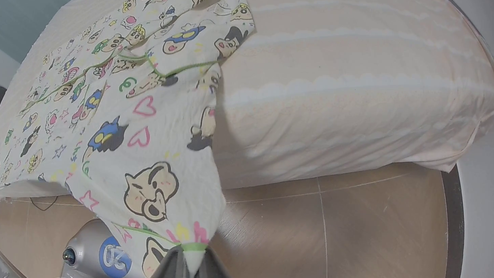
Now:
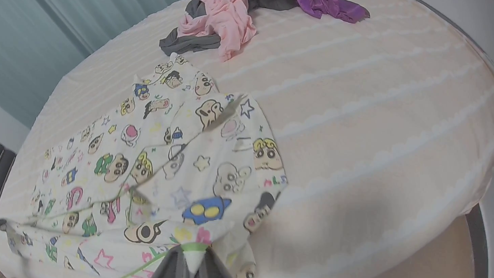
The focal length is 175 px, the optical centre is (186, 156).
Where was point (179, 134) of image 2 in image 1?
[172, 10]
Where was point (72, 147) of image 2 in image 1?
[72, 45]
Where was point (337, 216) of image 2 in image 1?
[299, 52]
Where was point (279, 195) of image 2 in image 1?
[249, 38]
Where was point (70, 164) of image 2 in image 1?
[69, 57]
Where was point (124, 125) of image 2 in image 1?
[124, 17]
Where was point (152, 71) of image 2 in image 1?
out of view
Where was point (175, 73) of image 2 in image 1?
out of view
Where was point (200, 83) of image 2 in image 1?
out of view
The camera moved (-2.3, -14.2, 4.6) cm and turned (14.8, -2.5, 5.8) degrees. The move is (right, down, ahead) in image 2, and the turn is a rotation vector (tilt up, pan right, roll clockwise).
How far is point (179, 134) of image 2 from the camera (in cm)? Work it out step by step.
Same point in image 1: (172, 10)
Lens distortion: too large to triangulate
Depth ≈ 25.9 cm
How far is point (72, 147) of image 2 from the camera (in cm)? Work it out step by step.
Same point in image 1: (72, 45)
Lens distortion: too large to triangulate
Depth ≈ 42.8 cm
